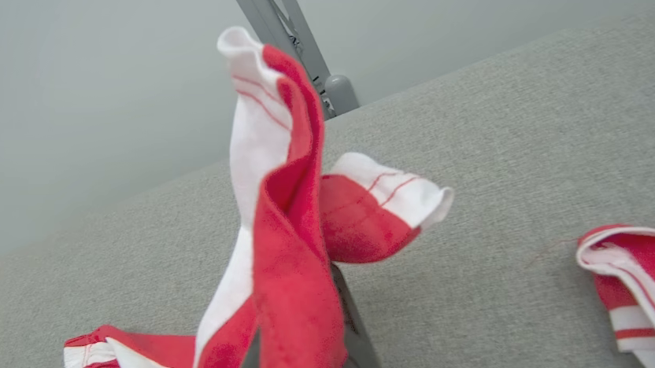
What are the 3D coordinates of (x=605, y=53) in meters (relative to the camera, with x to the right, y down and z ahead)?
(0.171, -0.079, 0.258)

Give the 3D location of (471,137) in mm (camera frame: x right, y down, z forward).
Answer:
(91, -29, 257)

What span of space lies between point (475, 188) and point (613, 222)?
2.63 inches

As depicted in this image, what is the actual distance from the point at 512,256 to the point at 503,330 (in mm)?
37

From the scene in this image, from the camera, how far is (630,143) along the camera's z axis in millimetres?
200

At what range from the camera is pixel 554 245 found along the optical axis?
0.18 metres

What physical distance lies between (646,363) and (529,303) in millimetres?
44

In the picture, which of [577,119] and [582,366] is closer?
[582,366]

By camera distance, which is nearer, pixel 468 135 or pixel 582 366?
pixel 582 366

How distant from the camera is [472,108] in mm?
278

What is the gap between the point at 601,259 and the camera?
6.27 inches

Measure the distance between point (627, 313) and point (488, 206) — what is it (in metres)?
0.08

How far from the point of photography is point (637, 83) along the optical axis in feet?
0.74

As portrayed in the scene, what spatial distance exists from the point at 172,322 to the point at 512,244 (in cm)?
21.1

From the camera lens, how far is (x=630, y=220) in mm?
173

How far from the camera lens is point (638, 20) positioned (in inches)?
10.59

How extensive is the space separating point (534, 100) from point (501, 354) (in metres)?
0.17

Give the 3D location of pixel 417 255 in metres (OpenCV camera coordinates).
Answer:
(0.048, 0.038, 0.206)

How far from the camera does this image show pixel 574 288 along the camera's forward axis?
0.536ft

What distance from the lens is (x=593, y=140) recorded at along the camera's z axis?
21.2cm
